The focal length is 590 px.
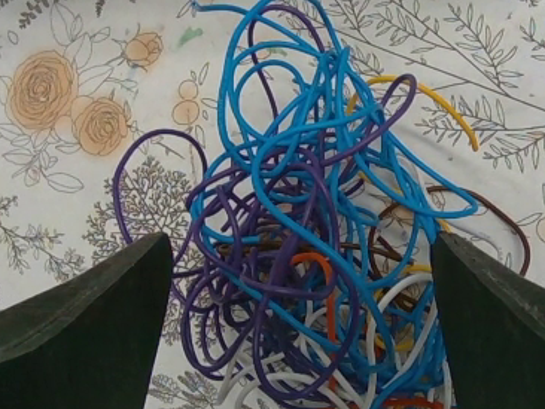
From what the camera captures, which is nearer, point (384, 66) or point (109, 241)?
point (384, 66)

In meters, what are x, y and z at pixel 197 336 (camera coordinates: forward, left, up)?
(0.236, 0.029, -0.052)

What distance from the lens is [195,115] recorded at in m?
0.249

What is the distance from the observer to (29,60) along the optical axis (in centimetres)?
28.6

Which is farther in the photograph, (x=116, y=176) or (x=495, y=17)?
(x=116, y=176)

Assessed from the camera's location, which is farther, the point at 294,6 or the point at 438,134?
the point at 294,6

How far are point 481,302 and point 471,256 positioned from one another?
0.016 meters

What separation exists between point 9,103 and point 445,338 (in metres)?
0.238

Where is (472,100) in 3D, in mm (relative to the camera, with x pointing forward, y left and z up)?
(209, -74, 38)

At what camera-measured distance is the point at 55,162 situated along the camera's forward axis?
10.71 inches

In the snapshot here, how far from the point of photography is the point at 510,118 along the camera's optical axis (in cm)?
20.4

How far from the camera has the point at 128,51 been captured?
0.873ft

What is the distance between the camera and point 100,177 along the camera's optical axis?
0.861ft

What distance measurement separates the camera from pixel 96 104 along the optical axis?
0.880 feet

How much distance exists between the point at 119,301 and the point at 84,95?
183 millimetres

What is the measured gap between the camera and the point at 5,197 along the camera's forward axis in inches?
11.01

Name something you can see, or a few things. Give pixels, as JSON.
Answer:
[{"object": "cables", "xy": [307, 211]}]

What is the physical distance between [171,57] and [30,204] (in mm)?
94
